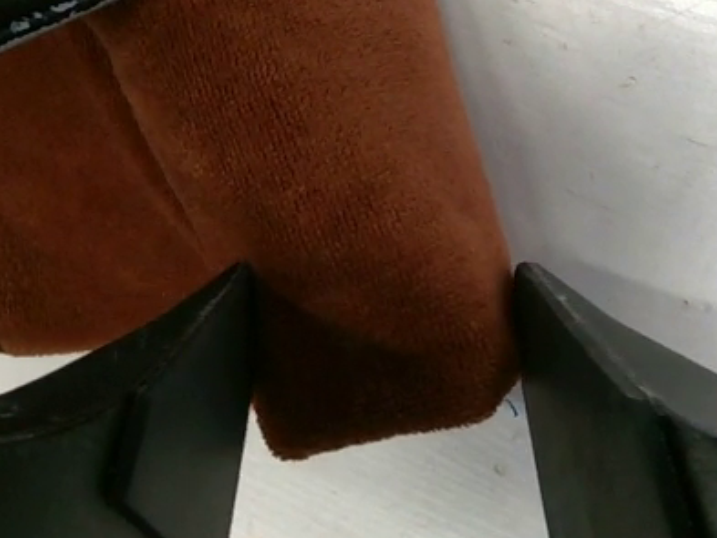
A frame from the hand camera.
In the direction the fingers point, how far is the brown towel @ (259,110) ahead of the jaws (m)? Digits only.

0.015

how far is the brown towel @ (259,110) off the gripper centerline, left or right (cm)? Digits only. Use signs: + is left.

2.3

